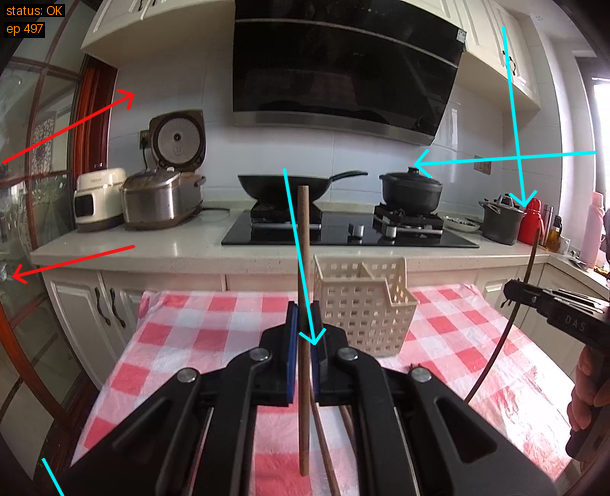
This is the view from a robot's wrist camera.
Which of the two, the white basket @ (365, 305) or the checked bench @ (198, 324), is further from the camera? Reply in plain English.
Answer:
Between the white basket @ (365, 305) and the checked bench @ (198, 324), the more distant from the lens is the checked bench.
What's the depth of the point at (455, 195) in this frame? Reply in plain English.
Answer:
The distance between the lens and the point at (455, 195) is 44.5 in.
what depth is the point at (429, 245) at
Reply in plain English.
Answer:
The point at (429, 245) appears at a camera distance of 24.0 in.
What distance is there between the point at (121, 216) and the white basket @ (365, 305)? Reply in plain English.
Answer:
In the real scene, the point at (121, 216) and the white basket @ (365, 305) are separated by 34.9 in, point to point.
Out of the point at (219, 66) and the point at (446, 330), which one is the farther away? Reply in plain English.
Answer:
Ranking the point at (219, 66) and the point at (446, 330) by depth, the farther comes out as the point at (219, 66).
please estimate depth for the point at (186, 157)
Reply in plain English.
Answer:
The z-distance from the camera to the point at (186, 157) is 32.8 in.
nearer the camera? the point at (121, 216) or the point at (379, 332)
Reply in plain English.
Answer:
Of the point at (121, 216) and the point at (379, 332), the shallower in depth is the point at (379, 332).
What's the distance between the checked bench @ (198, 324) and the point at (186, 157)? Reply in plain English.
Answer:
The actual distance between the checked bench @ (198, 324) and the point at (186, 157) is close to 29.4 in.
